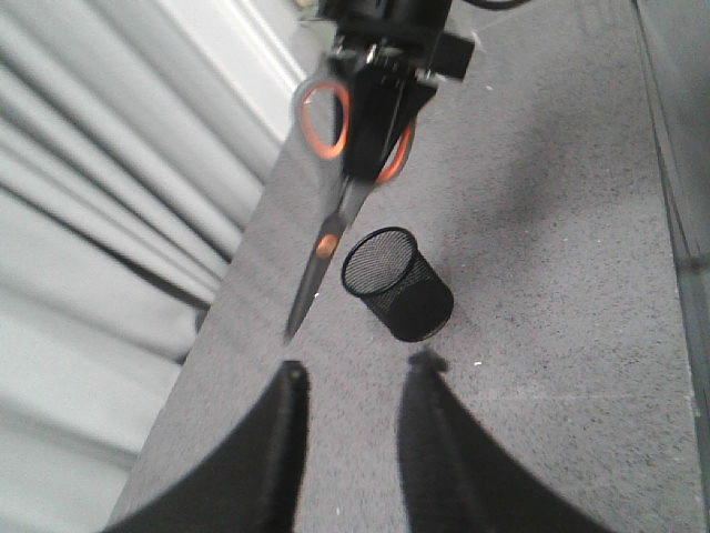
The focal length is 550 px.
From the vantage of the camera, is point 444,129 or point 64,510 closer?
point 64,510

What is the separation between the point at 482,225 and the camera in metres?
0.64

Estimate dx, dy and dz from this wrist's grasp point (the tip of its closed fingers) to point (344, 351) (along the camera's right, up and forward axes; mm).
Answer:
(-13, -90, 512)

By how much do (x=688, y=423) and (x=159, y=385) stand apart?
1.997ft

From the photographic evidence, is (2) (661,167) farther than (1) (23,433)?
No

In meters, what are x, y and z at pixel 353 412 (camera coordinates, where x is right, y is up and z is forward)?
(-0.003, -0.173, 0.566)

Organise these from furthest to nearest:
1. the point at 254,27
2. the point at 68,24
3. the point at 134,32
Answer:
1. the point at 254,27
2. the point at 134,32
3. the point at 68,24

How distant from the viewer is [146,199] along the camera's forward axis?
803 mm

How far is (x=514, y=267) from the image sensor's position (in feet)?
1.90

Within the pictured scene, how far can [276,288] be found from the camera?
0.78 m

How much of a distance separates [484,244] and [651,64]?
1.037 ft

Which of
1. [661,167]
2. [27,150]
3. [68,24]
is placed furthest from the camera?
[68,24]

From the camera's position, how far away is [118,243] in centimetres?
75.3

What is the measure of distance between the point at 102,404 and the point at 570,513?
711 millimetres

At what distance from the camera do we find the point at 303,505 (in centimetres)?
52.7

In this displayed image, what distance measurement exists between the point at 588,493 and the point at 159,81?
775 millimetres

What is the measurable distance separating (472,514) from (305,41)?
1.15 m

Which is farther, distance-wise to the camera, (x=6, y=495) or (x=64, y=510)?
(x=64, y=510)

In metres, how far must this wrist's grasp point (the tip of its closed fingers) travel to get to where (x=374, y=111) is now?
0.21

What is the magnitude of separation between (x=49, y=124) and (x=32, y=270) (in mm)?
182

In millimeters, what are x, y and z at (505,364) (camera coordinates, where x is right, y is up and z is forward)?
(139, -112, 510)

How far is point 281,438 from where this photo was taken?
0.08 metres

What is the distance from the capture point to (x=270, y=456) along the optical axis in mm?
76

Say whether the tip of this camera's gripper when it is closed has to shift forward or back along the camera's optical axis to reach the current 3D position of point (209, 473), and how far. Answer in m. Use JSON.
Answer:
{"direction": "back", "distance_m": 0.045}

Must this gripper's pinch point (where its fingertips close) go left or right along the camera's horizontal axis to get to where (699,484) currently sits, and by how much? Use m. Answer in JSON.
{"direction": "right", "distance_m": 0.234}

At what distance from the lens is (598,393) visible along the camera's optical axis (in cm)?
44.9

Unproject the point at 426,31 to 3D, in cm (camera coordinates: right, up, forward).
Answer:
(3.5, 10.6, 27.4)
